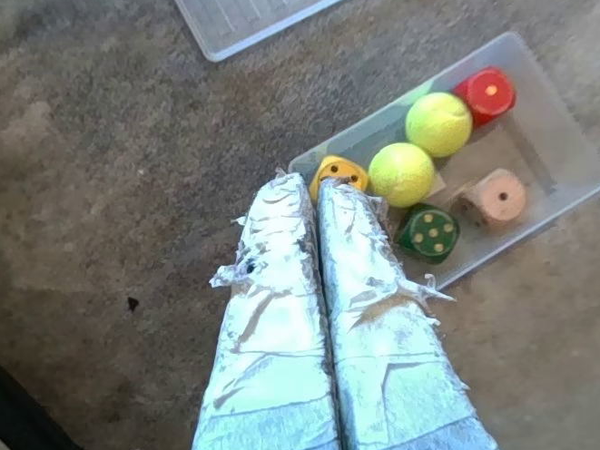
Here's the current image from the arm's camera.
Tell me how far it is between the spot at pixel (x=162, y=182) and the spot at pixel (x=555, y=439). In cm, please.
About 50.9 centimetres.
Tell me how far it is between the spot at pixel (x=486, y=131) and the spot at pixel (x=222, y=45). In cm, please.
About 30.6 centimetres.
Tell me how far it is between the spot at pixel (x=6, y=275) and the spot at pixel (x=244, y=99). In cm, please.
About 32.3 centimetres.
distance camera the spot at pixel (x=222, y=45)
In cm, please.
About 64.6 centimetres.
